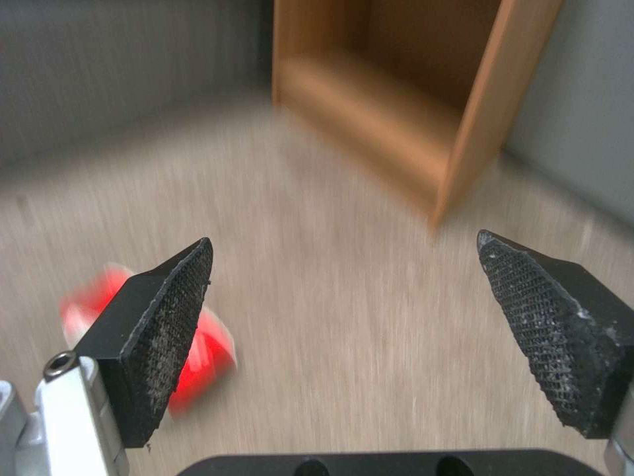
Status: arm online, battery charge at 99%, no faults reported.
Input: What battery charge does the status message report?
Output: 99%
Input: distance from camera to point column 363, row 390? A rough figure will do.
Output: Maybe 31 cm.
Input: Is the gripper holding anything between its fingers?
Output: No, the gripper's fingers are apart with nothing held between them.
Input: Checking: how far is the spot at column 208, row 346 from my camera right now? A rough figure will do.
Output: Roughly 29 cm from the viewpoint.
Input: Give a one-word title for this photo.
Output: Gripper
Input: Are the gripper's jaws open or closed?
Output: Wide open
